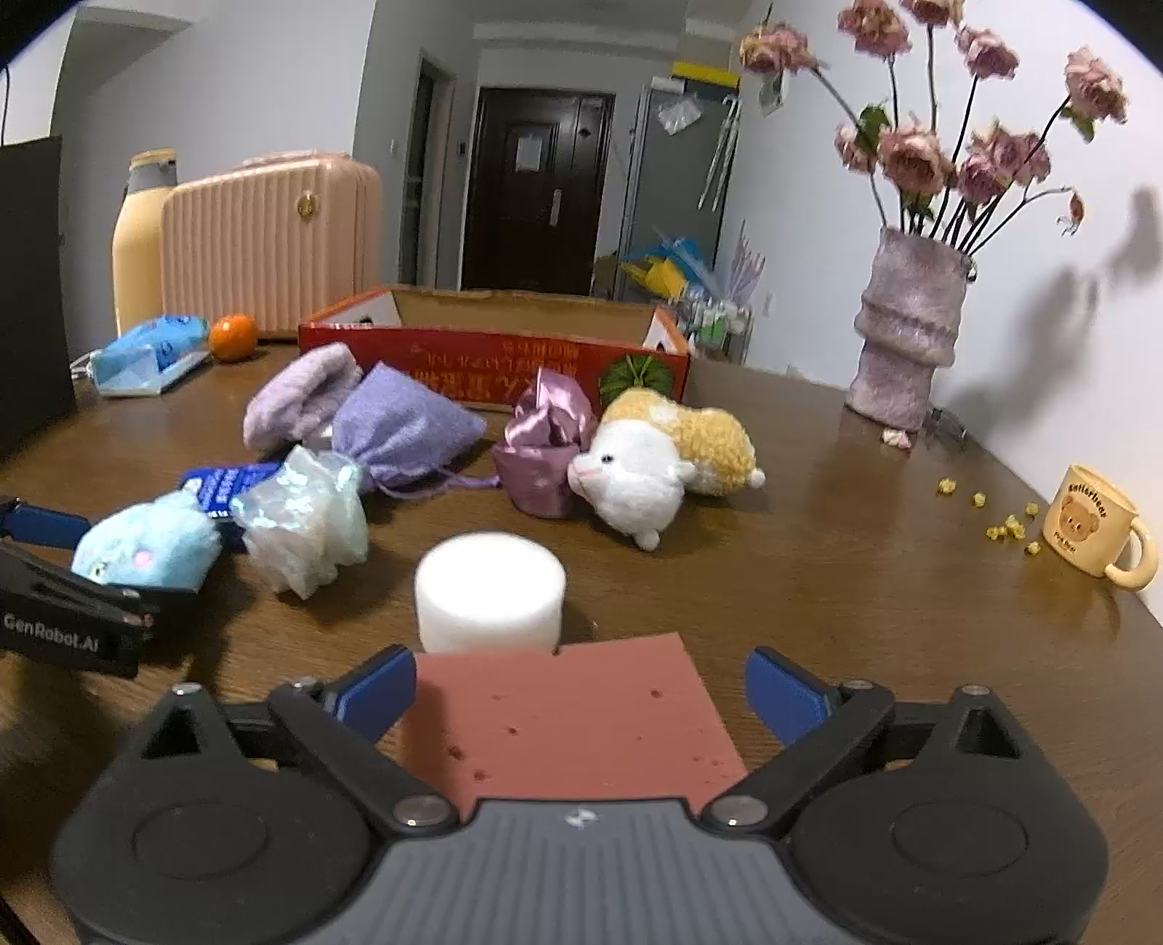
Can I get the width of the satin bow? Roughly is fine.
4 cm.
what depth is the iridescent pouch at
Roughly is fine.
20 cm.
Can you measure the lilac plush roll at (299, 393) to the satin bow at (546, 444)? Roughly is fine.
17 cm.
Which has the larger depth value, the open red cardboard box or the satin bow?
The open red cardboard box.
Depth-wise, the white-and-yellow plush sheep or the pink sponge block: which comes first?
The pink sponge block.
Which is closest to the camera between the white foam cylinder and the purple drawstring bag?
The white foam cylinder.
